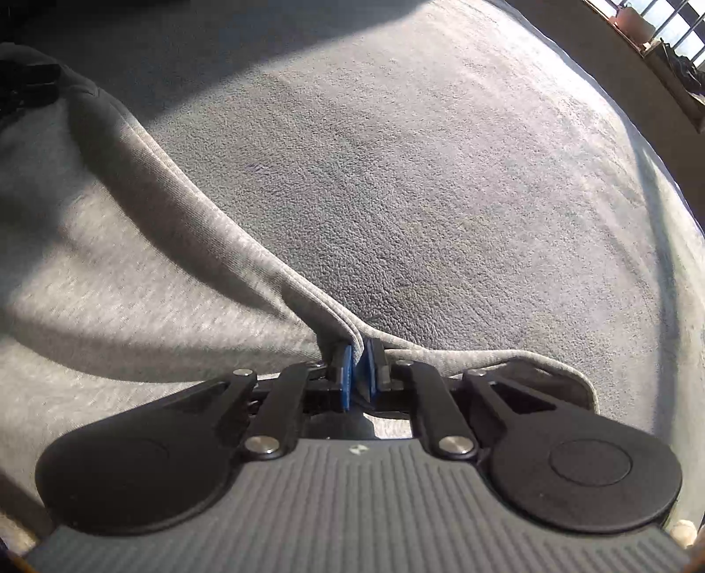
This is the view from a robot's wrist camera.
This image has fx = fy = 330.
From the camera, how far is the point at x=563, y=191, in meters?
0.274
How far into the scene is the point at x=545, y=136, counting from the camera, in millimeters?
313
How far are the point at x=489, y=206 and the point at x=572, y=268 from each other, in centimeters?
9.3
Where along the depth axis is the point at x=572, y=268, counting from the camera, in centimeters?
23.2
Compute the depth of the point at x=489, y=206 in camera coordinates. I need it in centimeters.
22.4
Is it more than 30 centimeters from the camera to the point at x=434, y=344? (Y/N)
N
